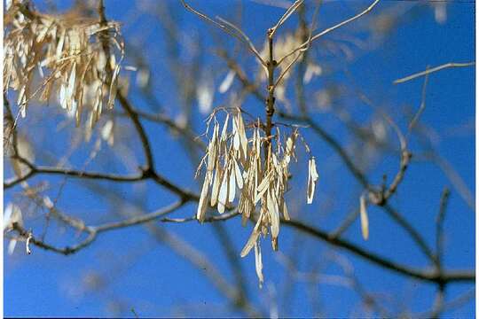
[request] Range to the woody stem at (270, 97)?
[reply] 696 millimetres
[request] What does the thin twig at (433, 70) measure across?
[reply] 3 millimetres
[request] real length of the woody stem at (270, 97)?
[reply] 88 millimetres
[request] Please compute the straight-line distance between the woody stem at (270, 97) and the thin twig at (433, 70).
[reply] 164 millimetres
